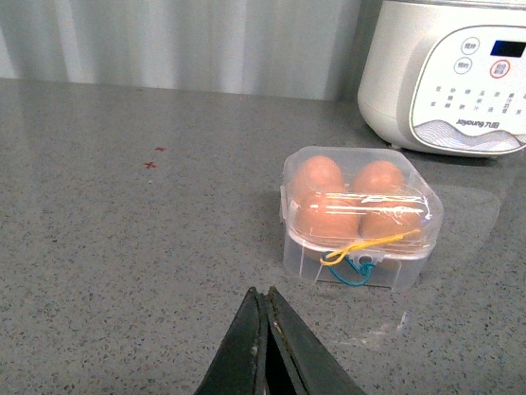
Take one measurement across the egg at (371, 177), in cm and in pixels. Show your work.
Real size ≈ 3.3 cm
Edge pixels: (355, 177), (402, 177)
Apparent size = 402 − 355 = 47 px
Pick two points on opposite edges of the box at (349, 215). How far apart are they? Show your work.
Real size ≈ 10.1 cm
Edge pixels: (281, 209), (441, 224)
Apparent size = √((441 − 281)² + (224 − 209)²) = 161 px
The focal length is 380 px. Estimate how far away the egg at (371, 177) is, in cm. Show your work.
Depth = focal length × real size / apparent size = 380 × 3.3 / 47 = 26.7 cm
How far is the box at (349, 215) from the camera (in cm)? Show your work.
Depth = focal length × real size / apparent size = 380 × 10.1 / 161 = 23.8 cm
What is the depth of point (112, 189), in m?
0.362
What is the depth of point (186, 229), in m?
0.309
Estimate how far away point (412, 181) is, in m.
0.263
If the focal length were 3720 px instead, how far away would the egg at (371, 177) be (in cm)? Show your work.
Depth = focal length × real size / apparent size = 3720 × 3.3 / 47 = 261.2 cm
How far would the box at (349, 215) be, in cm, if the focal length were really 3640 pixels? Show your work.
Depth = focal length × real size / apparent size = 3640 × 10.1 / 161 = 228.3 cm
